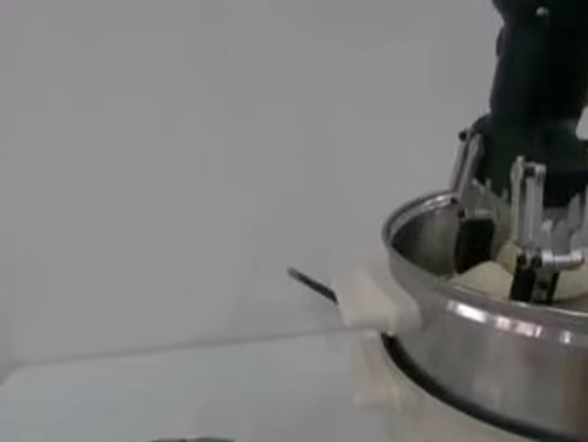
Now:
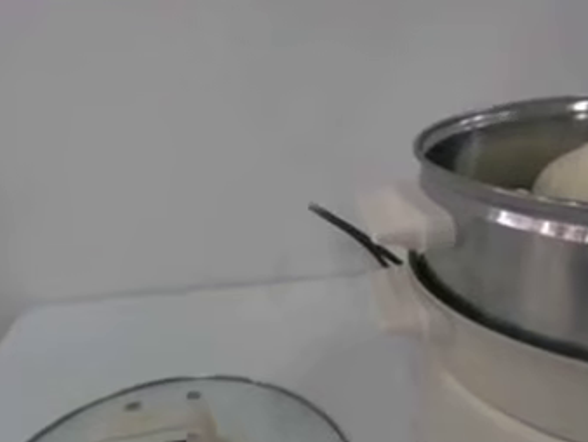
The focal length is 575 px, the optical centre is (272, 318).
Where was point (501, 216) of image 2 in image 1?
[460, 308]
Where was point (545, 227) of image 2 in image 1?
[499, 321]
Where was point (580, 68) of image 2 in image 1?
hidden
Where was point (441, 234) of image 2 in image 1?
[408, 320]
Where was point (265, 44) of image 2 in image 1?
[241, 118]
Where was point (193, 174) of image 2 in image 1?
[174, 238]
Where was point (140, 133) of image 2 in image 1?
[122, 200]
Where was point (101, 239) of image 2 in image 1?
[84, 300]
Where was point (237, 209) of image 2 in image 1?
[216, 270]
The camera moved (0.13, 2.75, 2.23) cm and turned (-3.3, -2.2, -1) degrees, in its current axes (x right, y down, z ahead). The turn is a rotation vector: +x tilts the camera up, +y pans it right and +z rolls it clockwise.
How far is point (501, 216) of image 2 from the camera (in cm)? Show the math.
Same point in image 1: (460, 308)
Lens distortion: small
Corrected for the turn = (460, 308) rotated by (3.3, 2.2, 1) degrees = (486, 278)
Disparity in y = 278 - 216 = 62 px
Pixels from centre = 278 - 318 = -40 px
Depth = (focal length * move down - pixels from centre * move ahead) / disparity = (575 * 2.75 - (-40) * 2.23) / 62 = (1581.25 - (-89.2)) / 62 = 1670.45 / 62 = 26.9 cm
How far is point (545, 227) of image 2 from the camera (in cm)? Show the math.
Same point in image 1: (499, 321)
Lens distortion: small
Corrected for the turn = (499, 321) rotated by (3.3, 2.2, 1) degrees = (525, 292)
Disparity in y = 292 - 227 = 65 px
Pixels from centre = 292 - 318 = -26 px
Depth = (focal length * move down - pixels from centre * move ahead) / disparity = (575 * 2.75 - (-26) * 2.23) / 65 = (1581.25 - (-57.98)) / 65 = 1639.23 / 65 = 25.2 cm
